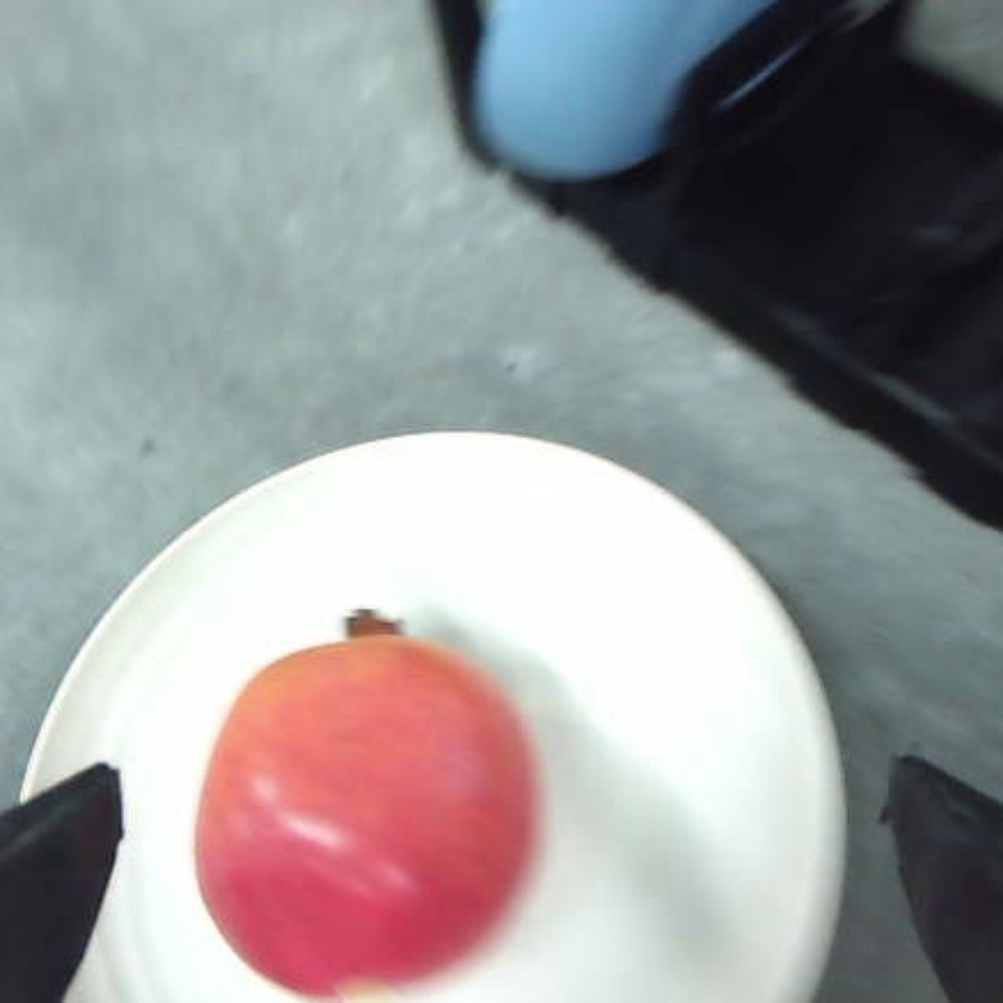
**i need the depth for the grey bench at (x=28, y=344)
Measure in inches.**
It's 14.5 inches away.

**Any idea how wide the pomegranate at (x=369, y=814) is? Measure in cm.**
About 7.2 centimetres.

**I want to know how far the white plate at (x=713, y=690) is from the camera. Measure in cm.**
About 25.8 centimetres.

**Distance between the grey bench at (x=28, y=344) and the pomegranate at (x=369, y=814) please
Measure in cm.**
Around 24.9 centimetres, point to point.

